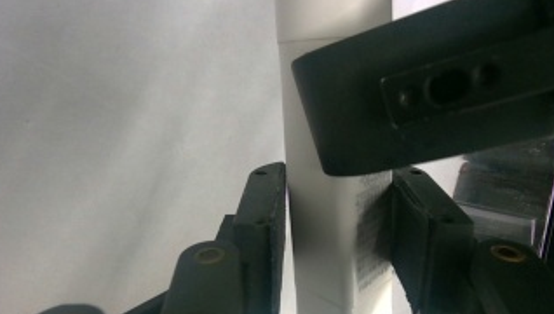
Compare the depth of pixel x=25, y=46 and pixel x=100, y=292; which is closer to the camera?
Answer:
Pixel x=25, y=46
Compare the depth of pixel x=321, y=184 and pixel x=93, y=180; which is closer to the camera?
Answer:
Pixel x=321, y=184
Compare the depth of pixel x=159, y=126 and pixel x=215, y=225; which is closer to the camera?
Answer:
Pixel x=159, y=126
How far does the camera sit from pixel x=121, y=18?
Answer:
105 mm
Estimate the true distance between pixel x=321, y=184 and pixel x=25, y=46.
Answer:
73 mm
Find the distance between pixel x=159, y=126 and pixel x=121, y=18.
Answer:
31 mm
